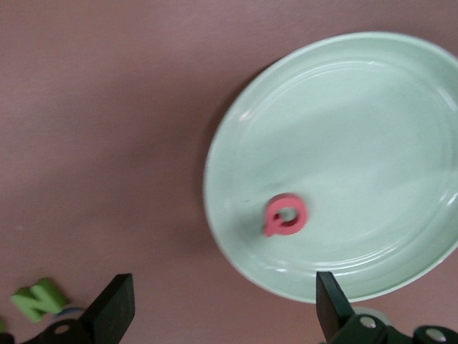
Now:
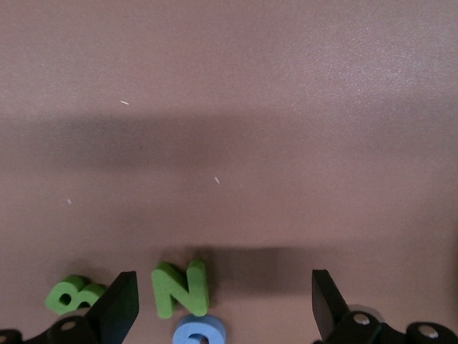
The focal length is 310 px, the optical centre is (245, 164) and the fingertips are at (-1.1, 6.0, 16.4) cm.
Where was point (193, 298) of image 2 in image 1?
[48, 303]
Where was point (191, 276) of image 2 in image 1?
[38, 291]
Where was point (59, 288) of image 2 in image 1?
out of view
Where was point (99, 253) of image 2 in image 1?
out of view
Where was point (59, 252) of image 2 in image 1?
out of view
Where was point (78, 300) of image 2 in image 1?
out of view
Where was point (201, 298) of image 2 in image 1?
[53, 302]
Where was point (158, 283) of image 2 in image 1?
[19, 303]
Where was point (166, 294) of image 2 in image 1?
[29, 308]
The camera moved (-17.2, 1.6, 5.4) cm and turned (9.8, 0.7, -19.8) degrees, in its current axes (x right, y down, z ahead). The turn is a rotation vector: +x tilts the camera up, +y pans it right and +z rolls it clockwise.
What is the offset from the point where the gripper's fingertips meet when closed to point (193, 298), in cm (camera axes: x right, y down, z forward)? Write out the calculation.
Same point in image 1: (48, 303)
Lens distortion: small
With the camera's turn undone = (48, 303) rotated by (-9.8, -0.7, 19.8) degrees = (-21, 287)
Parallax in x = -21 - 193 = -214 px
Pixels from centre = -21 - 245 = -266 px
Depth = (focal length * move right - pixels from centre * move ahead) / parallax = (310 * (-17.2) - (-266) * 5.4) / (-214) = (-5332 - (-1436.4)) / (-214) = -3895.6 / (-214) = 18.2 cm
Right of the camera = (x - centre x) * depth / focal length = (193 - 245) * 18.2 / 310 = -3.1 cm
Down from the camera = (y - centre y) * depth / focal length = (298 - 164) * 18.2 / 310 = 7.9 cm
Offset = (right, down, depth) - fingertips = (-3.1, 7.9, 18.2) - (-1.1, 6.0, 16.4) = (-2.0, 1.9, 1.8) cm
Between the fingers? no
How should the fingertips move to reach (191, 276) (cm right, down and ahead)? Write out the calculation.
Same point in image 1: (38, 291)
Lens distortion: small
With the camera's turn undone = (38, 291) rotated by (-9.8, -0.7, 19.8) degrees = (-25, 270)
Parallax in x = -25 - 191 = -216 px
Pixels from centre = -25 - 245 = -270 px
Depth = (focal length * move right - pixels from centre * move ahead) / parallax = (310 * (-17.2) - (-270) * 5.4) / (-216) = (-5332 - (-1458)) / (-216) = -3874 / (-216) = 17.9 cm
Right of the camera = (x - centre x) * depth / focal length = (191 - 245) * 17.9 / 310 = -3.1 cm
Down from the camera = (y - centre y) * depth / focal length = (276 - 164) * 17.9 / 310 = 6.5 cm
Offset = (right, down, depth) - fingertips = (-3.1, 6.5, 17.9) - (-1.1, 6.0, 16.4) = (-2.0, 0.5, 1.5) cm
Between the fingers? maybe
